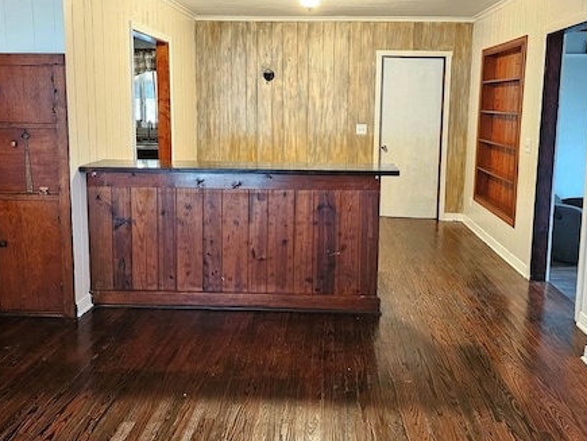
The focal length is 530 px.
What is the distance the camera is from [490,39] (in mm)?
5534

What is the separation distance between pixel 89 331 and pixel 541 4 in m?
4.15

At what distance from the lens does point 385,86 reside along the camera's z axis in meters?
6.28

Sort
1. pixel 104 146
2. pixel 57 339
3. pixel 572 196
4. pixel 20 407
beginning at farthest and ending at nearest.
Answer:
pixel 572 196, pixel 104 146, pixel 57 339, pixel 20 407

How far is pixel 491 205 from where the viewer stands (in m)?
5.54

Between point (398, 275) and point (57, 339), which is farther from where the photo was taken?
point (398, 275)

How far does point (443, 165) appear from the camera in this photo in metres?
6.50

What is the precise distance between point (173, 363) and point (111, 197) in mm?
1286

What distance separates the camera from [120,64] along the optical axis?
4.07 metres

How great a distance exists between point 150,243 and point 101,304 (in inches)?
22.1

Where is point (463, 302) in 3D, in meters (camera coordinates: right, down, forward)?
(1.23, 0.59, 3.93)

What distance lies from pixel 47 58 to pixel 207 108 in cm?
322

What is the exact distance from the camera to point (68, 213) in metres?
3.44

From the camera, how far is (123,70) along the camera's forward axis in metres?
4.13

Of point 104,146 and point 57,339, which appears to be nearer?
point 57,339

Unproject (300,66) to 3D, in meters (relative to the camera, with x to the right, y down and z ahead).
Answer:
(0.08, -1.83, 6.22)

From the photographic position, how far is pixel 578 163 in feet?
20.3

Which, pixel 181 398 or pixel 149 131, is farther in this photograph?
pixel 149 131

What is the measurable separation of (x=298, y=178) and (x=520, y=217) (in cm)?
220

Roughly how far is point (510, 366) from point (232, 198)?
1.97 m

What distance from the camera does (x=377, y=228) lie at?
3.62m

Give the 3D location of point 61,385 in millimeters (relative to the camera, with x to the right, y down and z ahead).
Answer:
(-1160, 818, 2724)

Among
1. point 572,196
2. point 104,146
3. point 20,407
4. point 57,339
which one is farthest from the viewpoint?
point 572,196
